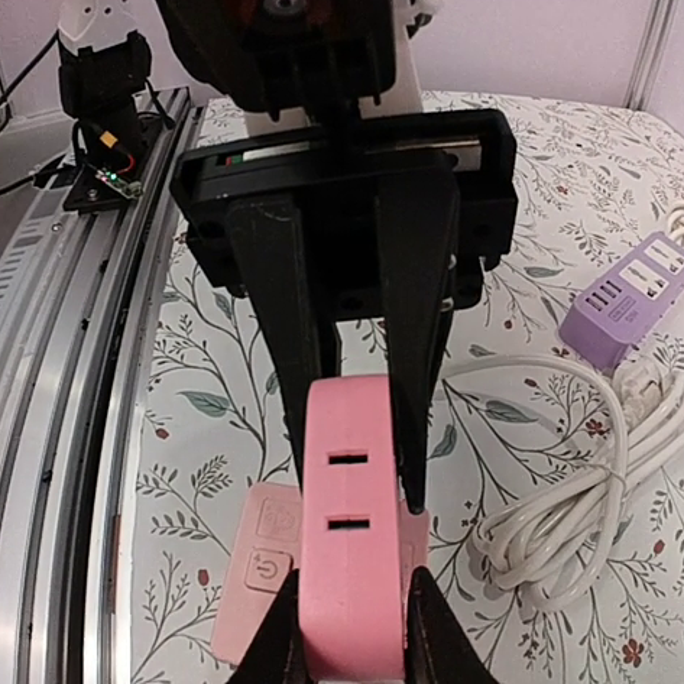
The purple power strip at pixel (621, 307) — how far ahead of the fingertips along the approach axis? Answer in millimeters. Write numbers in words.
Two hundred seventeen millimetres.
How far must I translate sideways so my jaws align with the purple power strip at pixel (621, 307)? Answer in millimeters. Write numbers in words.
One hundred eighty-two millimetres to the right.
